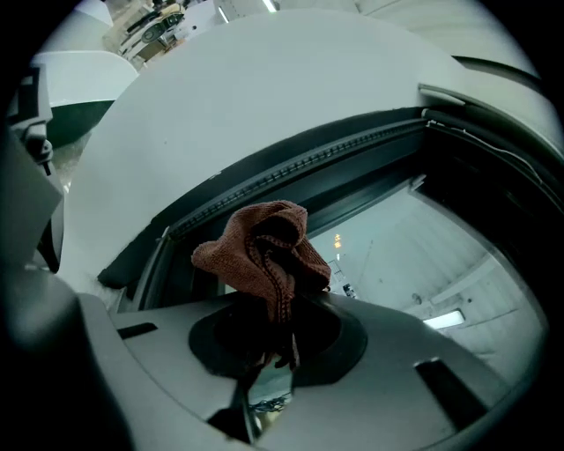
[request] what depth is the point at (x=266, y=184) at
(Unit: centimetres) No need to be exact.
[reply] 23 centimetres
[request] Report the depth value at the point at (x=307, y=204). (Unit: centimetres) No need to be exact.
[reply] 28 centimetres
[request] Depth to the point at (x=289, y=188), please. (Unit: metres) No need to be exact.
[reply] 0.25 metres
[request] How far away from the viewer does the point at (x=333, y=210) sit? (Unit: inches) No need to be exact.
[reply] 12 inches
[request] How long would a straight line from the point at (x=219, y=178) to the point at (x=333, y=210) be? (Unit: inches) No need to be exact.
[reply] 10 inches
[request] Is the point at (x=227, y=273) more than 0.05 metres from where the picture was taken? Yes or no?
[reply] yes
